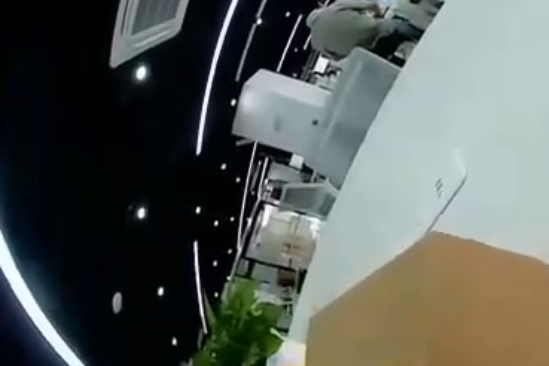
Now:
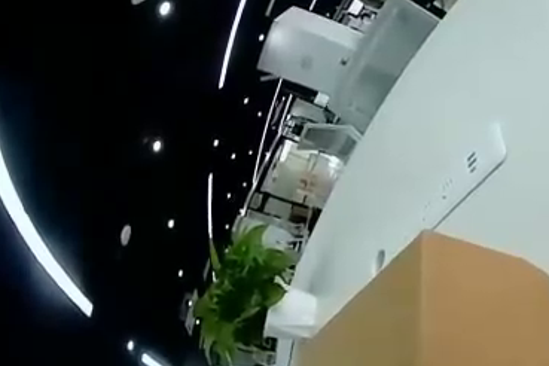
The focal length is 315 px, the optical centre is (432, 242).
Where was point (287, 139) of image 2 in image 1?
[267, 203]
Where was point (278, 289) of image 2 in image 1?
[275, 340]
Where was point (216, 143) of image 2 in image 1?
[198, 210]
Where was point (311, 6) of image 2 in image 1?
[278, 68]
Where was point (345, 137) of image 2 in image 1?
[324, 195]
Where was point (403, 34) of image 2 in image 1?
[369, 88]
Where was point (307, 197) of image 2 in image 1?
[292, 260]
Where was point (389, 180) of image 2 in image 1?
[369, 222]
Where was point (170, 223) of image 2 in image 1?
[160, 291]
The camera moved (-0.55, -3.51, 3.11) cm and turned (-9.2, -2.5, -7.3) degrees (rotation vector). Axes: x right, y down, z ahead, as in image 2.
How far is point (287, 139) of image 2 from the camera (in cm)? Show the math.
Match in image 1: (267, 203)
Lens distortion: too large to triangulate
Estimated depth ~ 482.3 cm
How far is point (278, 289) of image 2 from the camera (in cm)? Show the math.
Match in image 1: (275, 340)
Lens distortion: too large to triangulate
Estimated depth ~ 68.6 cm
